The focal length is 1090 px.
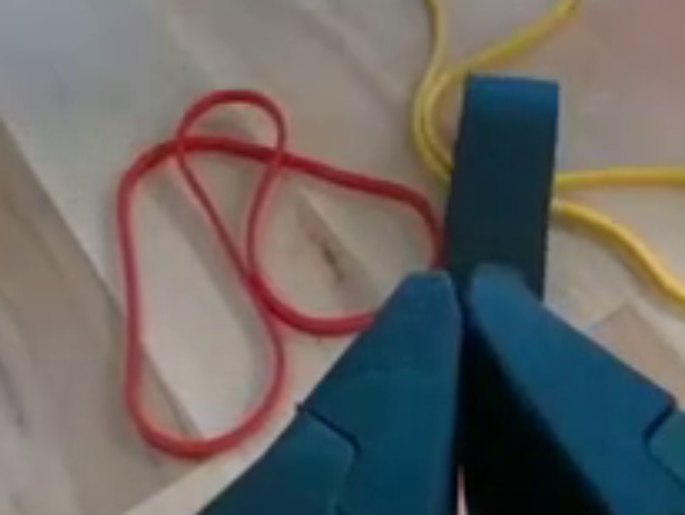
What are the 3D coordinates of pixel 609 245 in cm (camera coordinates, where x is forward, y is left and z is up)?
(21.9, -5.4, 0.3)

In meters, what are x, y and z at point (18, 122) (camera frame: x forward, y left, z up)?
(0.240, 0.072, 0.030)

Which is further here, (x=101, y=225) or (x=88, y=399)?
(x=101, y=225)

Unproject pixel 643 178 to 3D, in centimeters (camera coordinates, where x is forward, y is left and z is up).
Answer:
(22.8, -6.4, 1.7)

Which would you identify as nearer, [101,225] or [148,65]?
[101,225]

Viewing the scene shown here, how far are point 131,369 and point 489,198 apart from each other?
7.4 centimetres

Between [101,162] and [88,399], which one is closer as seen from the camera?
[88,399]

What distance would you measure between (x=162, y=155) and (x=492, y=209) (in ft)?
0.24

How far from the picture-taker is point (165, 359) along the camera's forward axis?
0.21 metres

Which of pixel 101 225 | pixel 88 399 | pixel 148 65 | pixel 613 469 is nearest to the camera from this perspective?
pixel 613 469

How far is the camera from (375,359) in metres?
0.08

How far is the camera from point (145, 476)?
0.640ft

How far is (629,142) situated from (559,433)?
17.3cm

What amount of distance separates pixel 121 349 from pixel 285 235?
0.129 ft

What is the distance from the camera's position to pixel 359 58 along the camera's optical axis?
0.817ft

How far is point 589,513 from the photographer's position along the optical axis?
0.07m

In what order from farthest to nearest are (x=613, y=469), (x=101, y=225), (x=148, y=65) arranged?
(x=148, y=65) > (x=101, y=225) > (x=613, y=469)

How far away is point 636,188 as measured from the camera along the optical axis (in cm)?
22.7

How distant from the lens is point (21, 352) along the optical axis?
0.21 meters

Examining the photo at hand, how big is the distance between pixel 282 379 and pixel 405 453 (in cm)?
13.7

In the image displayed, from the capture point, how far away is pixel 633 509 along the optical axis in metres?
0.06

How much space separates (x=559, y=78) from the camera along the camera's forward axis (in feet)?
0.80

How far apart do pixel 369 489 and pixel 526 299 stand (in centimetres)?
3.8
